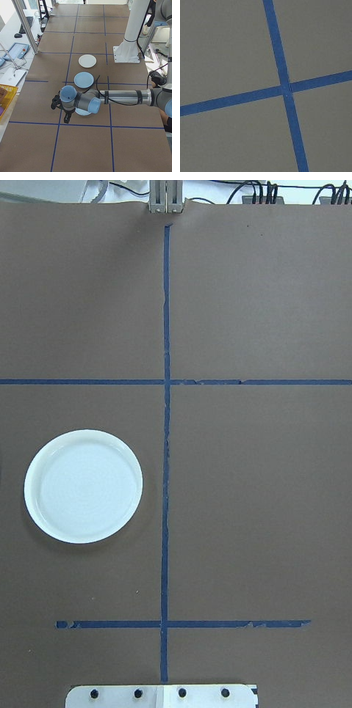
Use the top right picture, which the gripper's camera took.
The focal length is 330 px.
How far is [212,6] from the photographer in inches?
14.46

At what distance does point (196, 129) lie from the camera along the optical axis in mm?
356

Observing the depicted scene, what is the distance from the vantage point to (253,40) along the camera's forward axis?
35.8 centimetres

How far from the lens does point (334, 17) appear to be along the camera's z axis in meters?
0.351

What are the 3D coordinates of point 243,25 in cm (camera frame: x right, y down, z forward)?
(-2.3, -6.4, 36.1)

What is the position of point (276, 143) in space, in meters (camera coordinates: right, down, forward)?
(0.011, 0.059, 0.345)

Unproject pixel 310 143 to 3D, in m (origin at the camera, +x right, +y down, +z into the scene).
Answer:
(0.046, 0.060, 0.341)

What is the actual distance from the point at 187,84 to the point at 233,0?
0.100 meters

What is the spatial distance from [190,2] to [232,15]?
0.152ft

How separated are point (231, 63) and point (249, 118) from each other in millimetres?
60

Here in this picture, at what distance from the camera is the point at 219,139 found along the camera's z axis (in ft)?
1.155

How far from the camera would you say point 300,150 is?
0.341m

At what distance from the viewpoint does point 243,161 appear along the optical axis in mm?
347

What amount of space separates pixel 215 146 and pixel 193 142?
2.3cm

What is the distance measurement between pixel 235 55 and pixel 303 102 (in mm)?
87

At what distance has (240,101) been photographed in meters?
0.353

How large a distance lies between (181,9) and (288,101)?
14.8 cm

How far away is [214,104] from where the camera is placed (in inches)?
14.01
